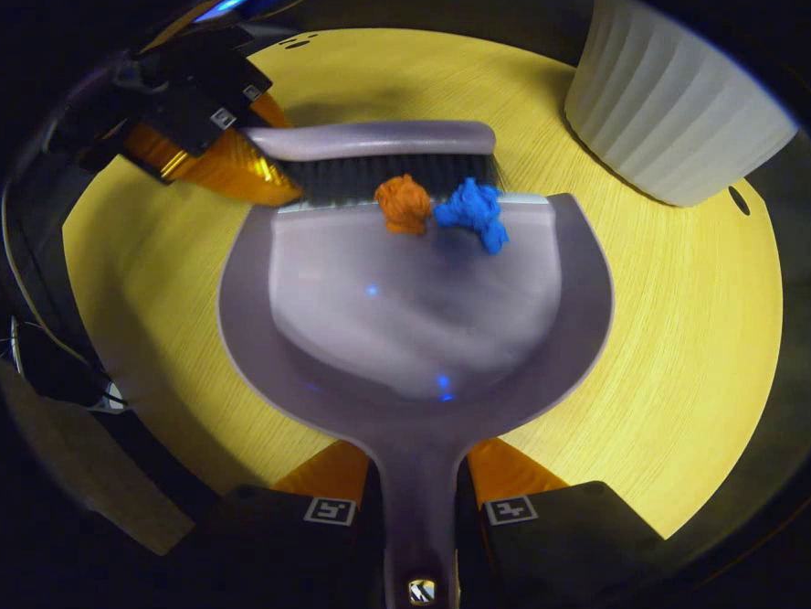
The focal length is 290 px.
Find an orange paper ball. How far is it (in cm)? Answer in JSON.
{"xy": [404, 204], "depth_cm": 15.7}
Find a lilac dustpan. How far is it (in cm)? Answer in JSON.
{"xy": [416, 302], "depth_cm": 17.4}
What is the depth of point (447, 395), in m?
0.159
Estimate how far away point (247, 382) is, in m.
0.114
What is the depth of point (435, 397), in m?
0.159
